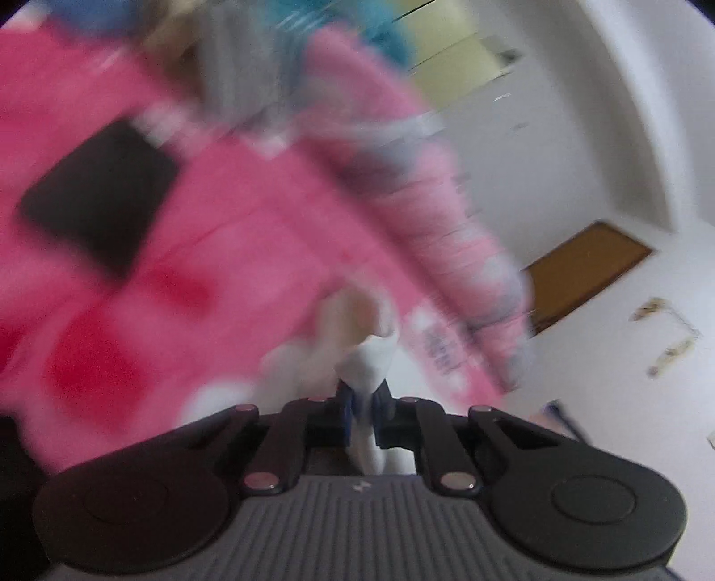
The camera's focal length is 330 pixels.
> In this picture, how far from the camera is the spot at [501, 56]? A rough figure will do.
The distance between the lens and the spot at [501, 56] is 65 inches.
> Depth-wise, which is further back, the spot at [438, 476] or the spot at [550, 105]?
Between the spot at [438, 476] and the spot at [550, 105], the greater distance from the camera belongs to the spot at [550, 105].
> Check which of the spot at [404, 233] and the spot at [636, 229] is farther from the camera.
Of the spot at [404, 233] and the spot at [636, 229], the more remote from the camera is the spot at [636, 229].
> Not the pixel distance, the real one: how far is the spot at [438, 476] from the spot at [404, 233]? A rough figure will do.
The direct distance between the spot at [438, 476] and the spot at [404, 233] works out to 29 inches.
> Tell me how far it is between the spot at [501, 56] and the spot at [132, 271]. A rough figure will do.
distance from the spot at [501, 56] to the spot at [132, 271] is roughly 99 inches
> Is it more than 4 inches from the camera to the spot at [188, 436]?
Nope.
> I need the actual distance from the spot at [636, 229] to the spot at [188, 436], not the on-screen one. A rough figure will do.
A straight line from the spot at [636, 229] to the spot at [188, 436] would be 130 inches long.
